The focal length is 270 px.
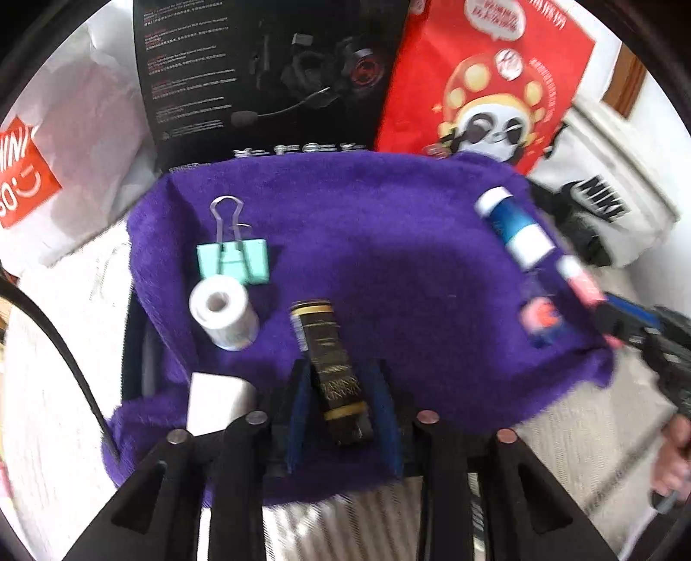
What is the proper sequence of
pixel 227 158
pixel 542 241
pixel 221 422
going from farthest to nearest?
pixel 227 158
pixel 542 241
pixel 221 422

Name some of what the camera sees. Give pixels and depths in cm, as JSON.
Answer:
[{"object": "mint green binder clip", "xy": [233, 258], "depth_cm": 14.6}, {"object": "white box", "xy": [216, 400], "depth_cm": 10.0}]

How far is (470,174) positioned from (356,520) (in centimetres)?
28.1

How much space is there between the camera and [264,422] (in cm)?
7.4

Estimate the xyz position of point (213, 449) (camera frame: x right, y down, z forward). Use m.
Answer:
(-0.040, 0.047, 0.066)

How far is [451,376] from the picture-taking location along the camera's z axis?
0.146 meters

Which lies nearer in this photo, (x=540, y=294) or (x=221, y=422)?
(x=221, y=422)

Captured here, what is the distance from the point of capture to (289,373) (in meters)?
0.135

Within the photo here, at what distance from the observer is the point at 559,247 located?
182 millimetres

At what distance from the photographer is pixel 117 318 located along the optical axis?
137 mm

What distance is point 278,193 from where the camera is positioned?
0.605 ft

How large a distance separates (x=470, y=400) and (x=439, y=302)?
6.8 centimetres

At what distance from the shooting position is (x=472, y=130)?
199 millimetres

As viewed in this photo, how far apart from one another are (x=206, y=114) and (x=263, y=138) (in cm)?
5.7

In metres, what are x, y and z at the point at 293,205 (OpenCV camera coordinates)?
(-0.036, -0.071, 0.189)

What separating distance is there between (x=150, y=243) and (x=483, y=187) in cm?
27.5

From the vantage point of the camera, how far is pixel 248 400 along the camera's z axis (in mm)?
107

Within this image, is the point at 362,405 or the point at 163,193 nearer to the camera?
the point at 362,405
